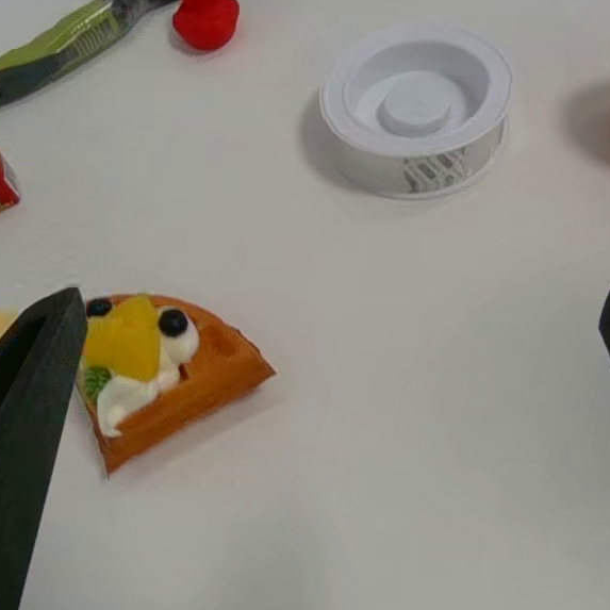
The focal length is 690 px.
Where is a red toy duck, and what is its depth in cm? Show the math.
Location: (208, 12)
Edges: (180, 4), (238, 12)
Span in pixels = √((238 - 180)² + (12 - 4)²) = 59 px
Real span ≈ 3.9 cm
Depth = focal length · real span / span in pixels = 690 · 3.9 / 59 = 45.6 cm
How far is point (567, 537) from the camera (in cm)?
27.0
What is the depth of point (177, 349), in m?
0.30
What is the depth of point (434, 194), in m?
0.37
